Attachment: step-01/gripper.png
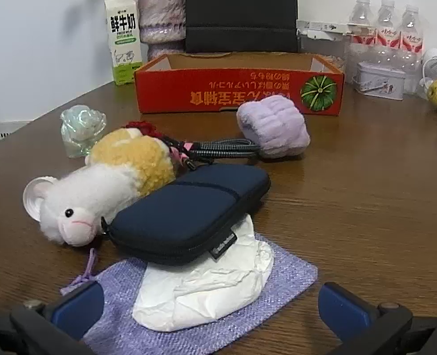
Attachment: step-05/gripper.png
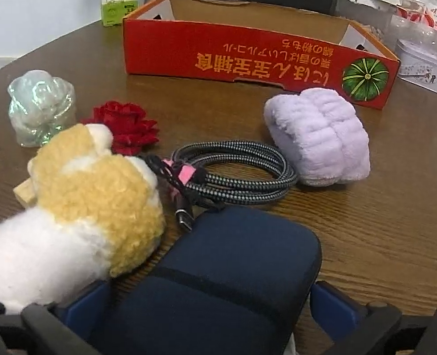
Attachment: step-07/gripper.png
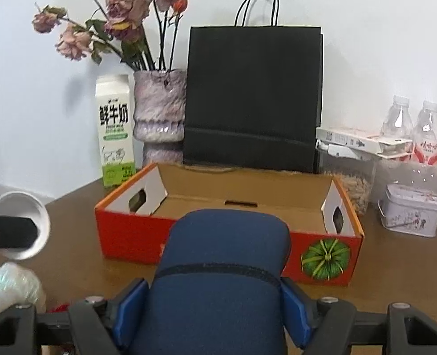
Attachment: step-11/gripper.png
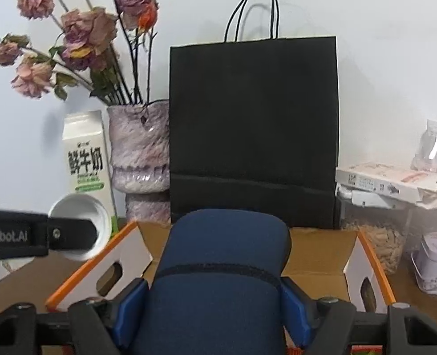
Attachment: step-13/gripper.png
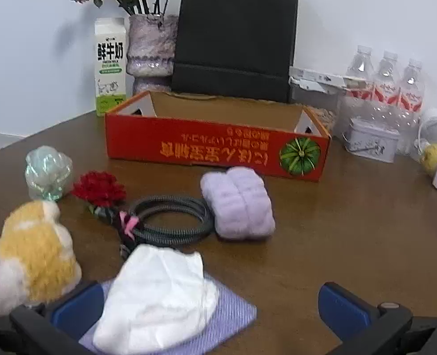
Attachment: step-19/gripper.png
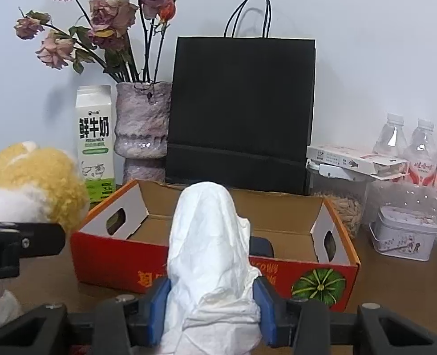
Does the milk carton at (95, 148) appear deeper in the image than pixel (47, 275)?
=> Yes.
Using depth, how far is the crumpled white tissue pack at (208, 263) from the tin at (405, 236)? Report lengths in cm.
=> 45.3
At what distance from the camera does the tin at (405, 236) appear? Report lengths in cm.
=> 46.4
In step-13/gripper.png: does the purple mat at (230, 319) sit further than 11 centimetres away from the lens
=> Yes.
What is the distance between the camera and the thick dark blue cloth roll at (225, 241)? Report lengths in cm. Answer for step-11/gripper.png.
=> 14.4
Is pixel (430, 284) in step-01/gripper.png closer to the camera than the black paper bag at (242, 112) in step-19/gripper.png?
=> Yes.
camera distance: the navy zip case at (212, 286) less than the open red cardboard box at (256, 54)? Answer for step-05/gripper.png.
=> Yes.
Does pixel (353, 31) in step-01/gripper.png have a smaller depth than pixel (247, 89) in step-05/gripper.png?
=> No.
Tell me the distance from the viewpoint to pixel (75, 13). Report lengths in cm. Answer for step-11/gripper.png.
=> 39.3
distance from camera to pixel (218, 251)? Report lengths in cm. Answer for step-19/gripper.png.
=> 13.7
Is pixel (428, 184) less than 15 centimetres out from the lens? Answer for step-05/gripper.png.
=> No.
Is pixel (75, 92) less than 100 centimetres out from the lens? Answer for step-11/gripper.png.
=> Yes.
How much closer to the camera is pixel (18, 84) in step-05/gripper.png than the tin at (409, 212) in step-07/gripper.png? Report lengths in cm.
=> 25.4
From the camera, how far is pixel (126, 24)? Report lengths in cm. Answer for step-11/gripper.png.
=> 41.0
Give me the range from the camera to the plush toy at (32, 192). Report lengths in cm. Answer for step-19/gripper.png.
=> 16.5
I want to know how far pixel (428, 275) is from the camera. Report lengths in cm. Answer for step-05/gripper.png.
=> 18.4
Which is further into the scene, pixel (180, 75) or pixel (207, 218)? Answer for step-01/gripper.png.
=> pixel (180, 75)
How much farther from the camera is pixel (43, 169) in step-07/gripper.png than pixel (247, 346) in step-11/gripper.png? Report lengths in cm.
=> 90.0
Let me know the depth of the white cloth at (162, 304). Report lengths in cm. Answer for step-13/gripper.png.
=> 21.1
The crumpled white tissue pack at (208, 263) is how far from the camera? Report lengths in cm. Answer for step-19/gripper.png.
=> 13.1
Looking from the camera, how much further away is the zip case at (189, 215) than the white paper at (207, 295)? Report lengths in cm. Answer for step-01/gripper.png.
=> 2.7
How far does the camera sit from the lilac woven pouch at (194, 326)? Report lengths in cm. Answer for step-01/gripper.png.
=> 16.7
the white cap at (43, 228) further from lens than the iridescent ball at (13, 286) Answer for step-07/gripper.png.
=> No.
